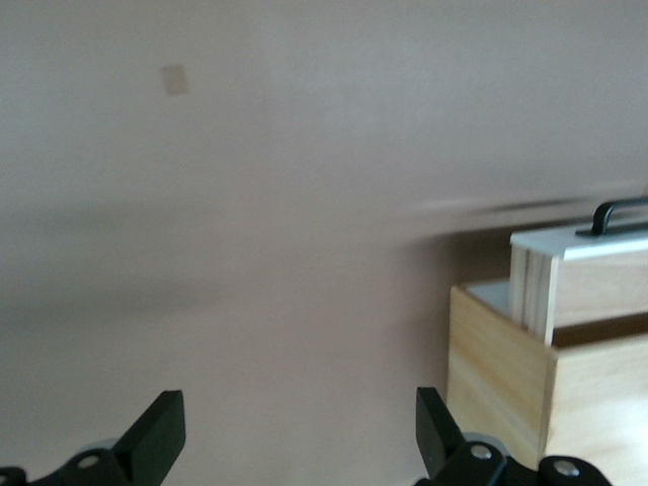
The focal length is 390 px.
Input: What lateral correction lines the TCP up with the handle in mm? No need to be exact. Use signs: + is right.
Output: 306
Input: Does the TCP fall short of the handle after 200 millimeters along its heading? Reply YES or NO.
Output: YES.
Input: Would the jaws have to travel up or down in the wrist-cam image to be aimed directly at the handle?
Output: up
